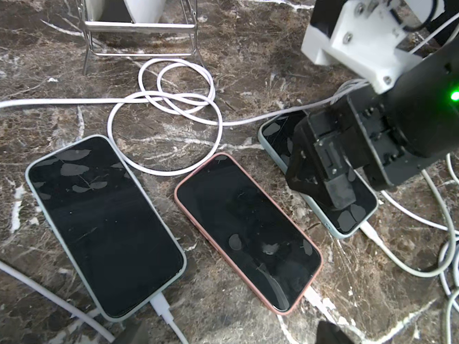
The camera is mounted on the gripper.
Q: Can you estimate how wide the small phone located at [275, 257] actually is? Tell me briefly.
A: It's about 7.4 cm across.
Q: Looking at this picture, how long is the small phone located at [275, 257]? Tell me briefly.
A: Roughly 15.1 cm.
Q: How far from the camera would you say the small phone located at [275, 257] is? Tell me briefly.
A: Maybe 21.9 cm.
Q: depth from camera for the pink-cased phone located at [205, 234]
Tell me briefly.
A: Close to 21.5 cm.
